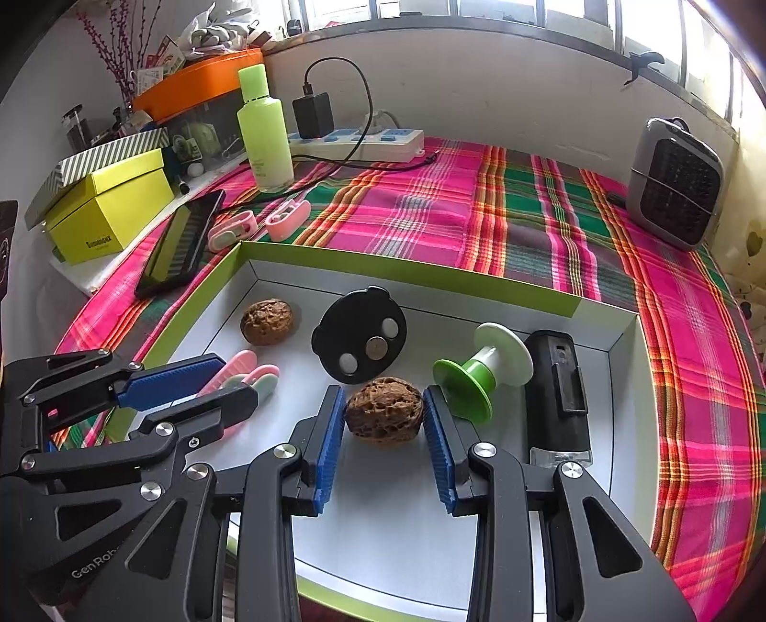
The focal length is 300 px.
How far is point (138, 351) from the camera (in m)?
0.169
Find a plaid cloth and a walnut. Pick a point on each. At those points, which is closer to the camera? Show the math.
Plaid cloth: pixel (501, 212), depth ~ 22.8 cm
Walnut: pixel (384, 413), depth ~ 10.3 cm
Comparison: 10.3 < 22.8
Closer to the camera: walnut
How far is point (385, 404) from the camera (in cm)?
10.4
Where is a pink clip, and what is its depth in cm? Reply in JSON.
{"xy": [235, 229], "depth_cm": 23.1}
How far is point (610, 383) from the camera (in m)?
0.121
